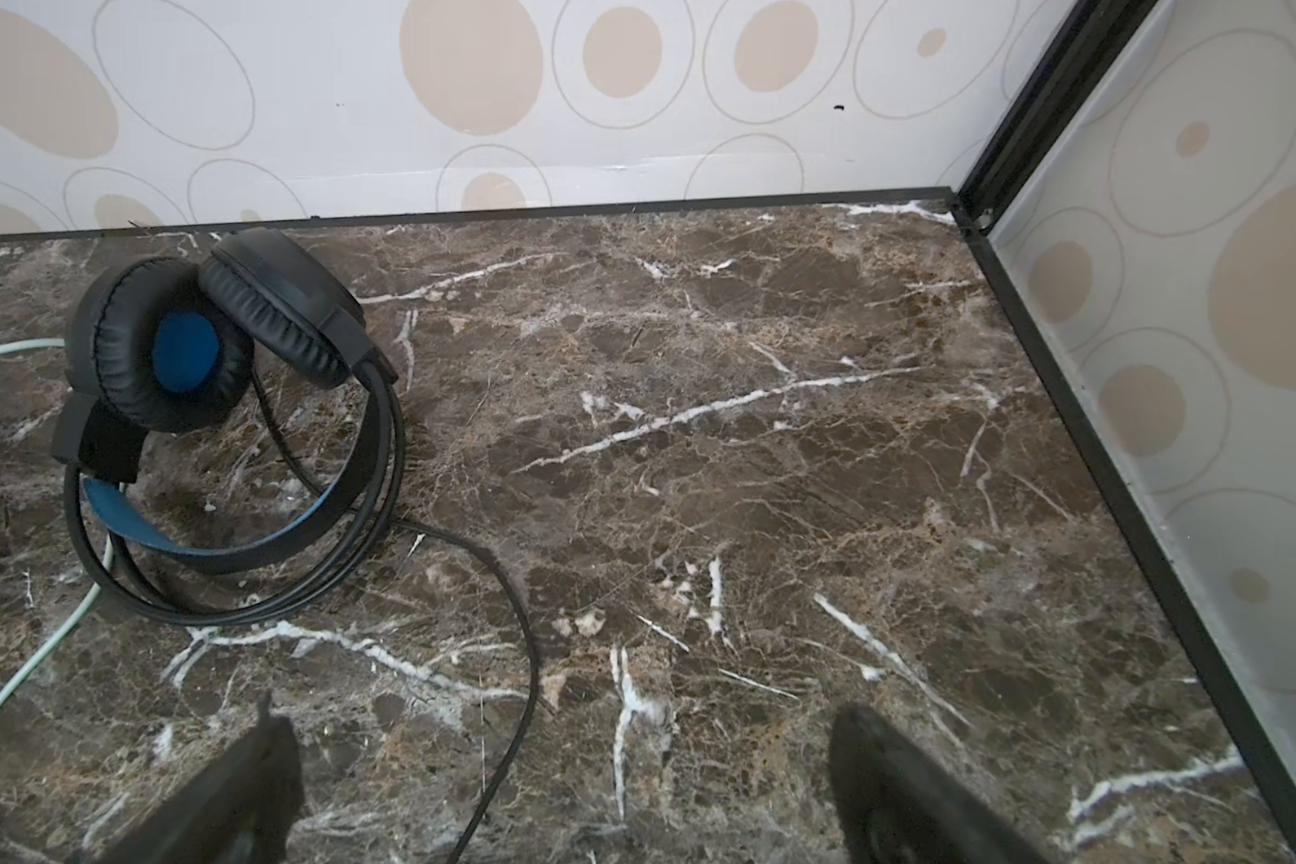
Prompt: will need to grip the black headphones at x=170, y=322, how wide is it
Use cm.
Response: 18 centimeters wide.

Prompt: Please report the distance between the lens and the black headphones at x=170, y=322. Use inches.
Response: It's 13 inches away.

